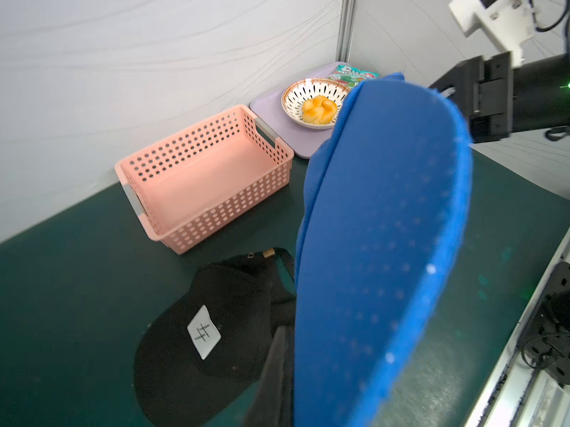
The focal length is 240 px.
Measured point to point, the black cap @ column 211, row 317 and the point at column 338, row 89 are 617 millimeters apart.
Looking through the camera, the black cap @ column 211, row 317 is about 336 millimeters away.
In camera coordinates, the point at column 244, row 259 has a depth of 438 millimeters.
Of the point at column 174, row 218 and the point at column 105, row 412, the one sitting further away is the point at column 174, row 218.
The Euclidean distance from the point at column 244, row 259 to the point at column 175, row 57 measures 406 millimeters.
